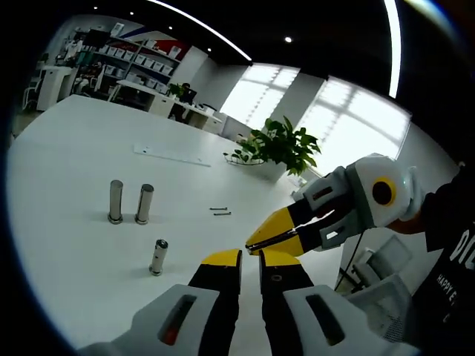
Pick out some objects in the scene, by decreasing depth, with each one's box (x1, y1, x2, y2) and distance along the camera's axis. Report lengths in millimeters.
1. white storage box: [145, 79, 157, 88], 3456 mm
2. black computer monitor: [180, 88, 197, 105], 3196 mm
3. white desk: [108, 80, 222, 128], 2288 mm
4. green potted plant: [223, 116, 321, 180], 812 mm
5. metal cylinder: [135, 184, 154, 225], 200 mm
6. metal cylinder: [108, 180, 123, 225], 165 mm
7. metal cylinder: [149, 240, 168, 276], 144 mm

